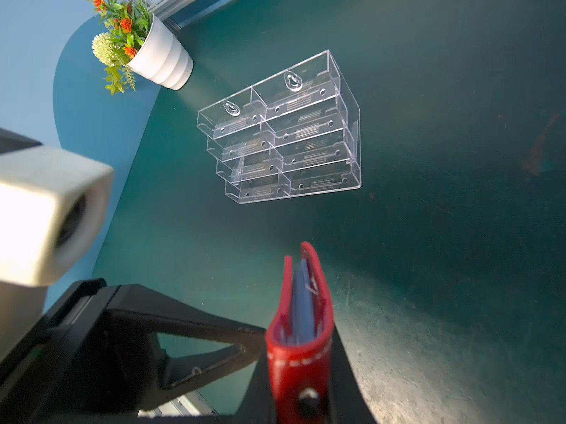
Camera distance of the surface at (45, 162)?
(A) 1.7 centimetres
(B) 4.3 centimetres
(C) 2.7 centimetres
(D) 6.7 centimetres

(D)

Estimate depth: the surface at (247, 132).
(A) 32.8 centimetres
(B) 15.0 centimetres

(A)

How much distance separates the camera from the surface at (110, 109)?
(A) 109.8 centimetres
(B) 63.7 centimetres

(B)

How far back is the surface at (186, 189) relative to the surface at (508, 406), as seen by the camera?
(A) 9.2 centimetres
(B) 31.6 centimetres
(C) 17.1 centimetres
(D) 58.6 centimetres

(B)

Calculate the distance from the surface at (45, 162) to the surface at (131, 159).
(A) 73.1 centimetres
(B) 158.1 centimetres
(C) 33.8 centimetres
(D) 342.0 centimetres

(A)

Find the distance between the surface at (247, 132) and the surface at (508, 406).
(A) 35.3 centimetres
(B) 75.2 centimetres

(A)

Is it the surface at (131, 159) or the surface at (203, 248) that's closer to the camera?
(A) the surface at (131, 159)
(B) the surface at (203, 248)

(B)

